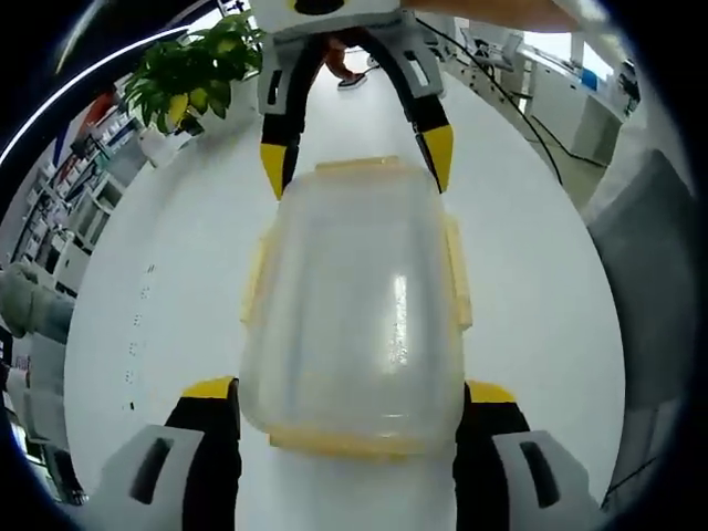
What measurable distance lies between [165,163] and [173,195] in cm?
30.6

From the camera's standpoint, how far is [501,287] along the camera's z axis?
0.17m

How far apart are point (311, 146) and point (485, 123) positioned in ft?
0.98

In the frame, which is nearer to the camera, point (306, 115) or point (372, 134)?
point (372, 134)

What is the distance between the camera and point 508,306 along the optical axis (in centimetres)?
16.2

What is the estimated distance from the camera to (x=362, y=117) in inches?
13.30

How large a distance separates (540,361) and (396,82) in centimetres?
23.0

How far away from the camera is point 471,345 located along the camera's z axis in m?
0.16

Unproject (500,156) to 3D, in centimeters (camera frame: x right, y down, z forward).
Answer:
(20.8, -16.2, 24.5)

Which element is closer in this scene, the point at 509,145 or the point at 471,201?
the point at 471,201

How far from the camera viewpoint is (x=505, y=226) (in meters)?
0.20

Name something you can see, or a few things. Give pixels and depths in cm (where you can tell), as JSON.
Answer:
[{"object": "leafy green potted plant", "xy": [194, 72]}, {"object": "round white desk", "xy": [166, 254], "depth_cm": 27.3}]

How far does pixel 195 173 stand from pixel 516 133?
61.6cm

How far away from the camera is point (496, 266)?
180 millimetres

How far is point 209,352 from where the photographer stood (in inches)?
7.48

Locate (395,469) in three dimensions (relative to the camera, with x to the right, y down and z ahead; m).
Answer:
(0.032, 0.143, 0.123)

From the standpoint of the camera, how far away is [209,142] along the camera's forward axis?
0.45 m
